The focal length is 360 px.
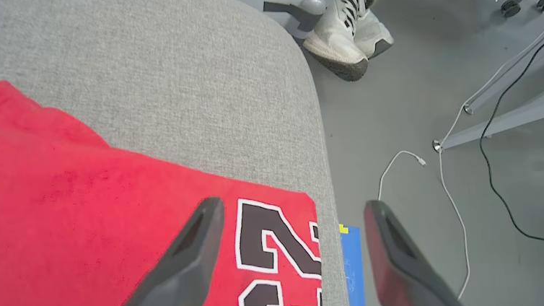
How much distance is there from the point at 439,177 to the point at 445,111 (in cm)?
23.5

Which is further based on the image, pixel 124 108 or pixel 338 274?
pixel 338 274

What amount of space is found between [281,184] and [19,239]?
173mm

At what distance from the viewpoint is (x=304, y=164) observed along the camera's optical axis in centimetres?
30.1

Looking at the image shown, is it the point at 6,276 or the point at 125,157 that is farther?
the point at 125,157

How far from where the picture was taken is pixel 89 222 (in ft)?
0.57

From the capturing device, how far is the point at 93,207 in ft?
0.58

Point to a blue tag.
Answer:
(354, 292)

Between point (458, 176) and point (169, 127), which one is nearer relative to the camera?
point (169, 127)

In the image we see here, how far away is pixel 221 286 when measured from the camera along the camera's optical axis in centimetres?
20.5

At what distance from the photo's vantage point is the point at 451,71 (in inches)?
47.59

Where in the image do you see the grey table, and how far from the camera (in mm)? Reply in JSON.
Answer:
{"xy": [72, 26], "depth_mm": 253}

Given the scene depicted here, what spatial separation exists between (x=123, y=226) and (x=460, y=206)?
1.07m

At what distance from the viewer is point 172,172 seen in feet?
0.70

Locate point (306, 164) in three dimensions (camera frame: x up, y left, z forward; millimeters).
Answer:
(-11, -29, 303)

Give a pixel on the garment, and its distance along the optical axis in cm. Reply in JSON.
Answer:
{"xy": [36, 263], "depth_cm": 15.4}

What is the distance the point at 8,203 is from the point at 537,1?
2.11 meters

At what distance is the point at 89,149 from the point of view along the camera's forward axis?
0.19 meters

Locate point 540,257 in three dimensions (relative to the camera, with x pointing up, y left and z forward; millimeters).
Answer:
(-327, -844, 1065)

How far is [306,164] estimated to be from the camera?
0.30 meters
